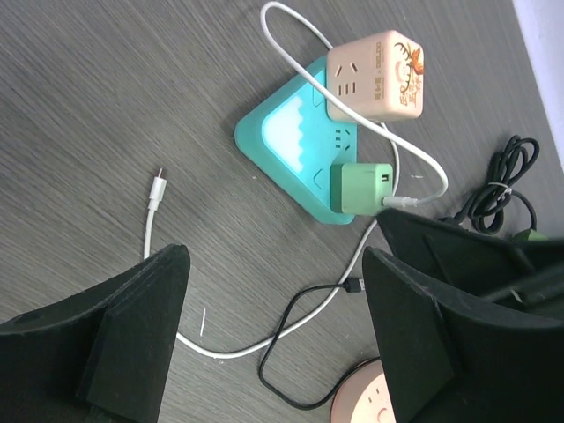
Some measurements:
The green plug @ [361, 185]: how wide, in inches?
Answer: 1.9 inches
What depth does the camera see the green plug @ [361, 185] at, in inches?
Answer: 10.4 inches
